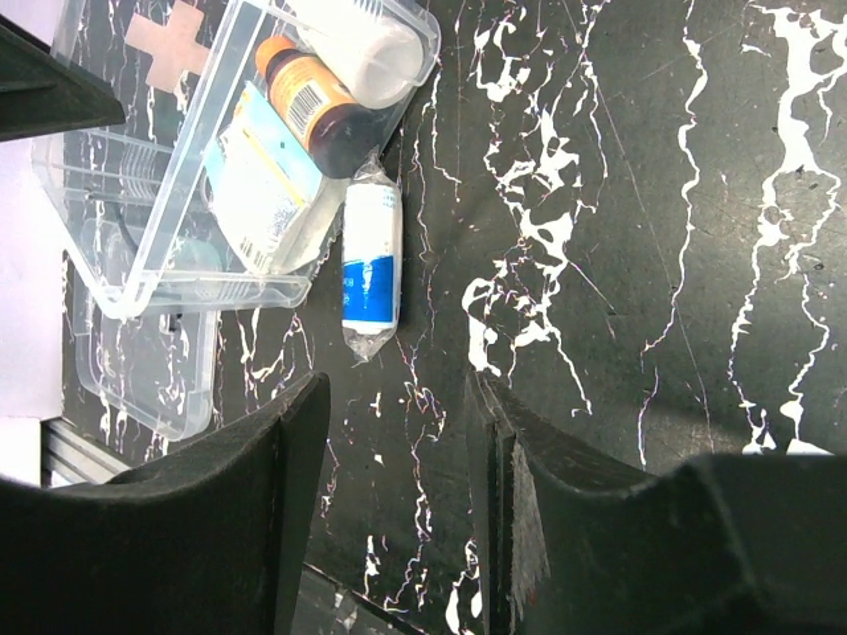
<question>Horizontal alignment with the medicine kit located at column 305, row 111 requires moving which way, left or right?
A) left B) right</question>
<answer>A) left</answer>
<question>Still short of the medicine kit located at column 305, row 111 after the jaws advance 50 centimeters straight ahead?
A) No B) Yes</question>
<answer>A) No</answer>
